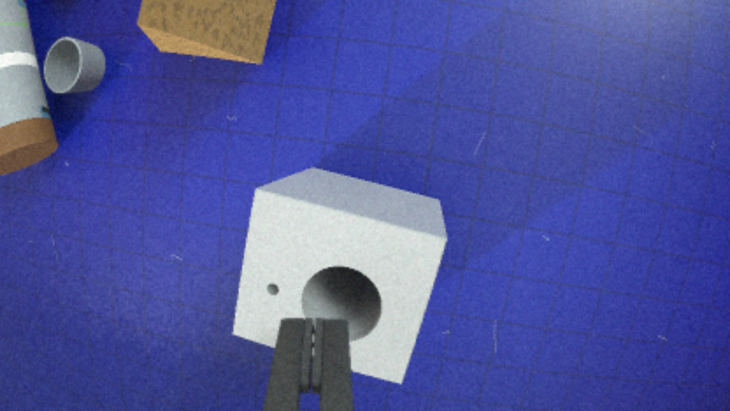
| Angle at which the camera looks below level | 78 degrees |
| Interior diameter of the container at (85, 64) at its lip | 2.8 cm |
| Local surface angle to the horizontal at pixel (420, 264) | 0 degrees |
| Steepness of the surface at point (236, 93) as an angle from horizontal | 0 degrees |
